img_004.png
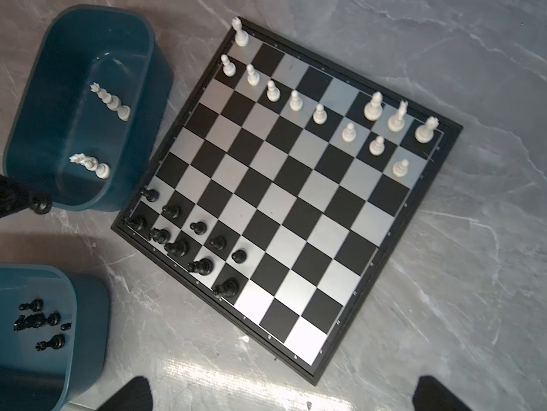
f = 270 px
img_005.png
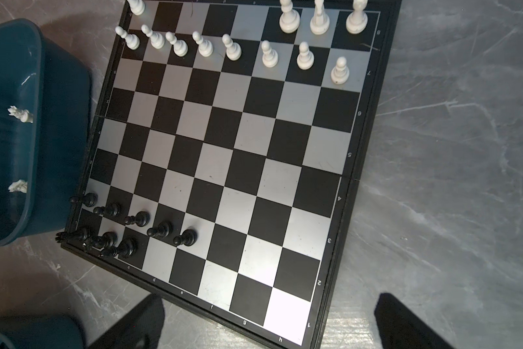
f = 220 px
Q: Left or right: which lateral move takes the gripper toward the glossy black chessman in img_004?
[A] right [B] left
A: [B] left
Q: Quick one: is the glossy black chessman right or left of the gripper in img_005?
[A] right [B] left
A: [B] left
